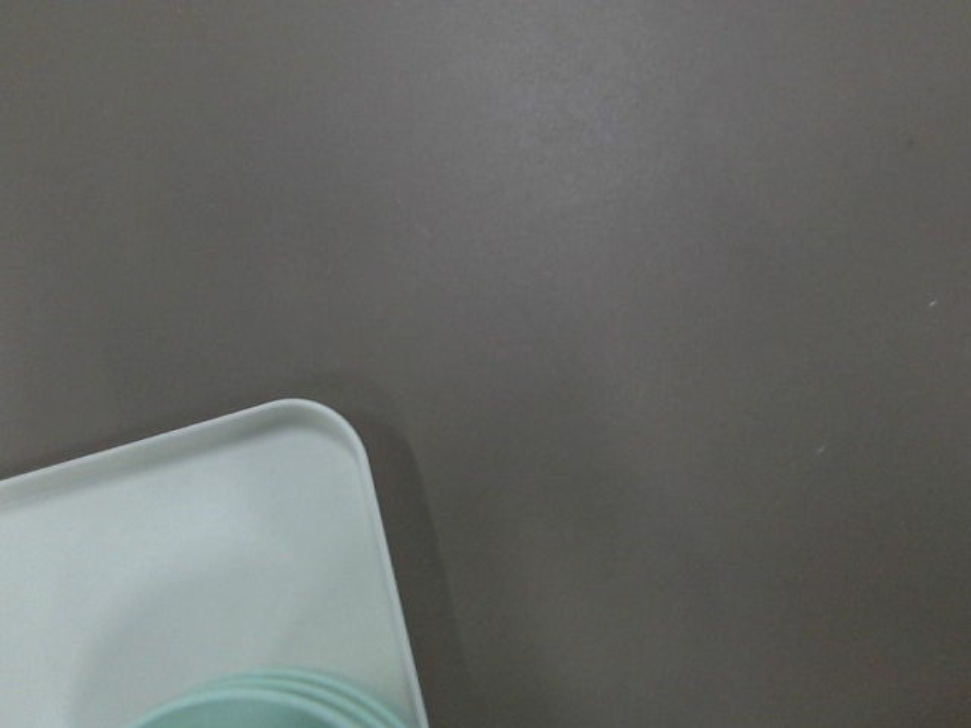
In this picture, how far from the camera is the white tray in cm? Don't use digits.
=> Thirty centimetres.
